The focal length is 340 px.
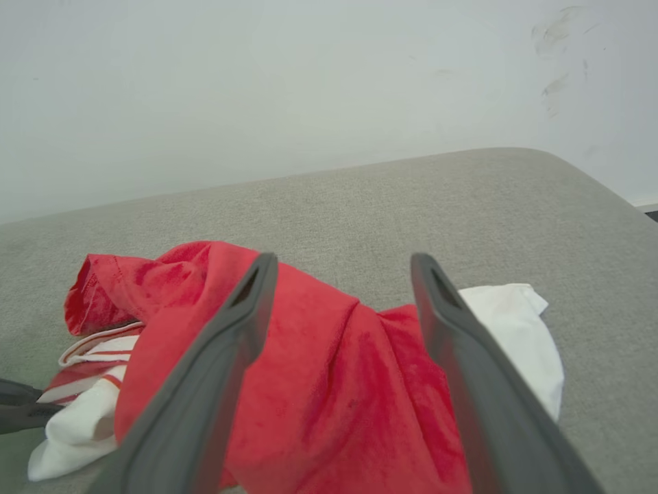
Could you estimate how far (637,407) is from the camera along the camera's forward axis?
18.0 cm

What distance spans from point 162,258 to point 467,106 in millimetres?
549

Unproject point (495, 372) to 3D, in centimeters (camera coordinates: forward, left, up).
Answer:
(6.9, -3.5, -2.6)

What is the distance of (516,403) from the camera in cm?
6.3

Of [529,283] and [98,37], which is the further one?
[98,37]

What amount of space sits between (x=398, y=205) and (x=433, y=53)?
1.093 ft

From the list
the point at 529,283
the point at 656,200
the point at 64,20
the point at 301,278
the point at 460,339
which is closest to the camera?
the point at 460,339

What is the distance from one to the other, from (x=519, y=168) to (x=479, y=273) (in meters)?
0.21

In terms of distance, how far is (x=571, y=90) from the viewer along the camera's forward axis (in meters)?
0.58

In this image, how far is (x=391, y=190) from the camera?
15.25 inches

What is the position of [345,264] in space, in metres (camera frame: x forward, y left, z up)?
(0.293, -0.015, -0.015)

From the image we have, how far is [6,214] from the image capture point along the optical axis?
66.0 centimetres

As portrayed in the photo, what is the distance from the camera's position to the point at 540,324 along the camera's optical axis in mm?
193

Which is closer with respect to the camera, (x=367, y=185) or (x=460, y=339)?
(x=460, y=339)

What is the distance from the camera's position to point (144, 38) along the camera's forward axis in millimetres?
494

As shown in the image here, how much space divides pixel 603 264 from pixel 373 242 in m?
0.19

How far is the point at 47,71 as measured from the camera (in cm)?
51.3

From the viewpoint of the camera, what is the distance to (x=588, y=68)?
1.828 ft

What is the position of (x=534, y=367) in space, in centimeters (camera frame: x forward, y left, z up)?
(17.8, -11.2, -6.6)

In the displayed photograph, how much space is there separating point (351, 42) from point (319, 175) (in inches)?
9.19

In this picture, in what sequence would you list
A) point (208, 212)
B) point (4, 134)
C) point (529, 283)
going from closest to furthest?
point (529, 283)
point (208, 212)
point (4, 134)

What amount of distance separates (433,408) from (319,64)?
20.63 inches

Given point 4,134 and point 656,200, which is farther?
point 656,200
